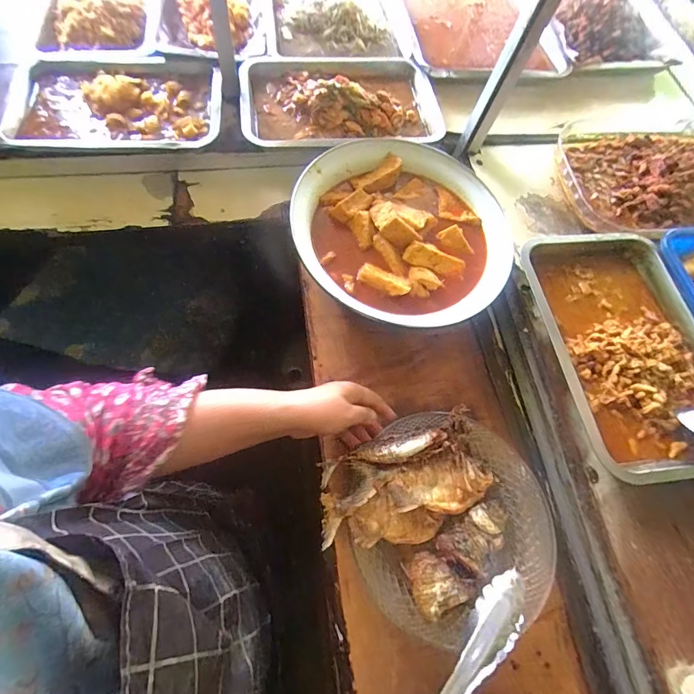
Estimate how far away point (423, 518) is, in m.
0.395
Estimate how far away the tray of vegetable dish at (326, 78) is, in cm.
61.5
